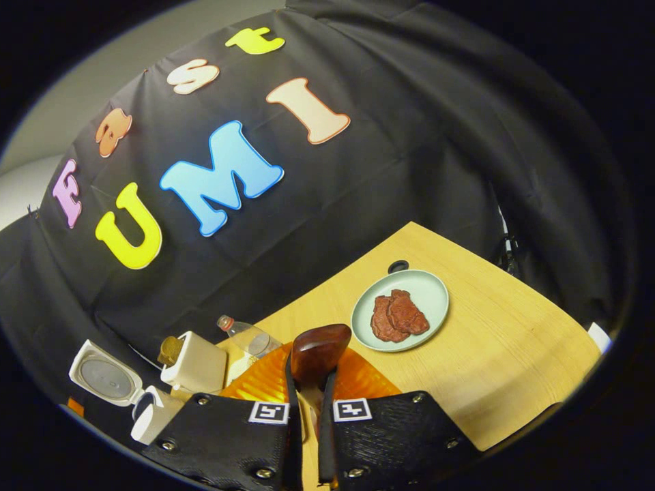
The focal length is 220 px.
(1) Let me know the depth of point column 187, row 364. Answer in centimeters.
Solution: Approximately 40.3 centimeters.
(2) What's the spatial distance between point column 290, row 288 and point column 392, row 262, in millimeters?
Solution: It comes to 363 millimeters.
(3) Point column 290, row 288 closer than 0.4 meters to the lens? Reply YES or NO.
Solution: NO
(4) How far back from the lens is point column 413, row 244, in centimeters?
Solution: Approximately 54.4 centimeters.
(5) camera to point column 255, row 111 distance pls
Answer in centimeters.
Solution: Roughly 54.2 centimeters.
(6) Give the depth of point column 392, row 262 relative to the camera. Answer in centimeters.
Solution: 53.8 centimeters or so.
